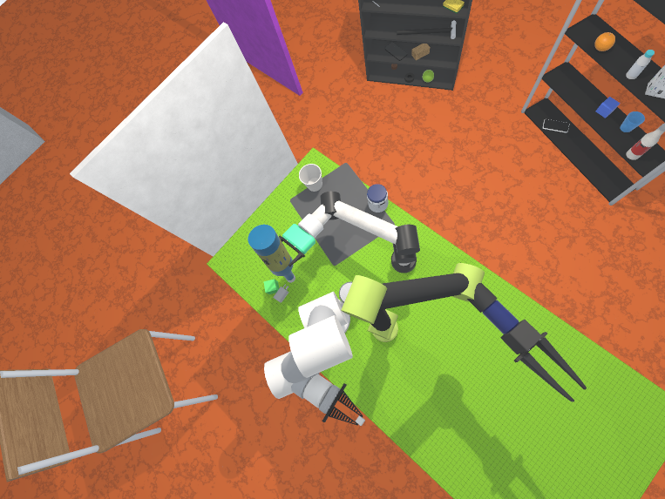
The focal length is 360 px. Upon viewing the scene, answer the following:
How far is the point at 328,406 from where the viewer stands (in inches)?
37.47

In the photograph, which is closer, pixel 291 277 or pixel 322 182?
pixel 291 277

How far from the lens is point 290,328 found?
4.055 ft

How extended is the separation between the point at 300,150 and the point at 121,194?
1.482 metres

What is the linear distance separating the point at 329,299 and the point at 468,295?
429 mm

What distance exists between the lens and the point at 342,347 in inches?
31.73

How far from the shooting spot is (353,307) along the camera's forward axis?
2.077 feet

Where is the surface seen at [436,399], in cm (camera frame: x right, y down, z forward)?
(31.8, 46.0, 109.4)

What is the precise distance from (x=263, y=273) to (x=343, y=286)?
1.118 ft

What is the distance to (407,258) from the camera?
1.072 meters

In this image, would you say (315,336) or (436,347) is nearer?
(315,336)

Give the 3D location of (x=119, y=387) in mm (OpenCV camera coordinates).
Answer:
(-1015, 662, 1720)

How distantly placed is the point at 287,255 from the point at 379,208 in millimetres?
405

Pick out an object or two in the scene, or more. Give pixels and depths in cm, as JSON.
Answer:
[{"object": "jar", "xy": [377, 198], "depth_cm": 122.0}, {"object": "block", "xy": [271, 286], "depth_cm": 125.1}, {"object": "cup", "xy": [311, 176], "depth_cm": 137.9}, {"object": "bottle", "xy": [271, 251], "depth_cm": 96.0}]

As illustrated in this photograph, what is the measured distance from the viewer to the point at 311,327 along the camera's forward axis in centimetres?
84.9

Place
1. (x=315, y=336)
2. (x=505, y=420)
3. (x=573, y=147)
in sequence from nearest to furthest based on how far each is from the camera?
(x=315, y=336) → (x=505, y=420) → (x=573, y=147)

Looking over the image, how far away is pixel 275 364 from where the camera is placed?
1.005 m

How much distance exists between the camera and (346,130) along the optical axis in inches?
97.25
